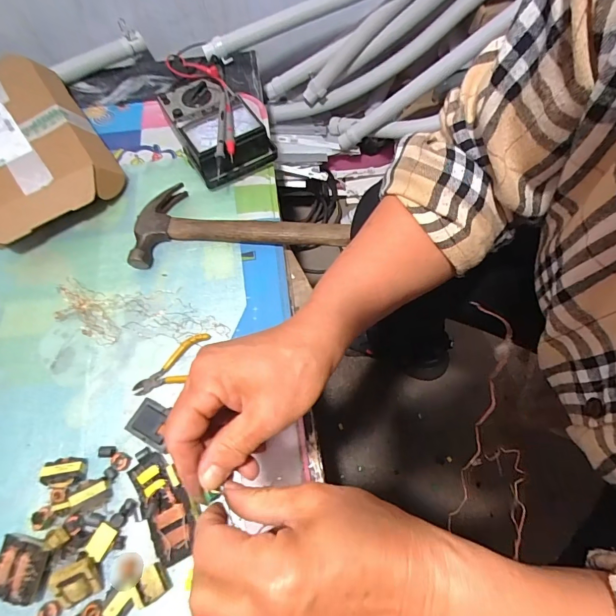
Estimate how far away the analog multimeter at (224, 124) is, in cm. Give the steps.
Edge pixels: (178, 59), (242, 177)
Physical size ≈ 20.4 cm
Size in the image = √((242 − 178)² + (177 − 59)²) = 134 px
Focal length ≈ 390 px
Distance from the camera = focal length × physical size / size in the image = 390 × 20.4 / 134 = 59.4 cm
